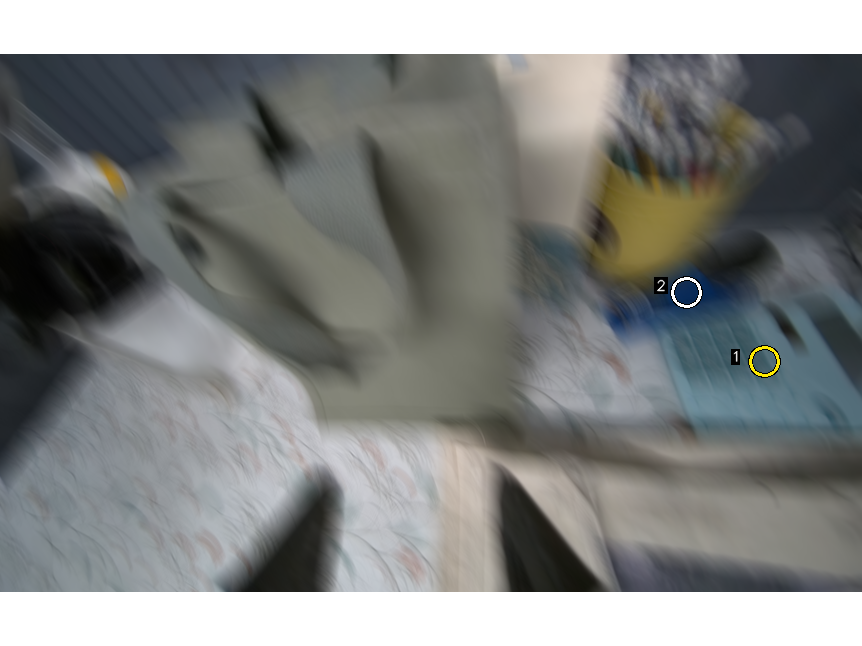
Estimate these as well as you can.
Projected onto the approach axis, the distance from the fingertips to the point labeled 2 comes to 23.5 centimeters.
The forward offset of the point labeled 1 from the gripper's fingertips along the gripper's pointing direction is 18.0 centimeters.
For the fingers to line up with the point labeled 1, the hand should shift 32.9 centimeters to the right.
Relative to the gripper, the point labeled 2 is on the right.
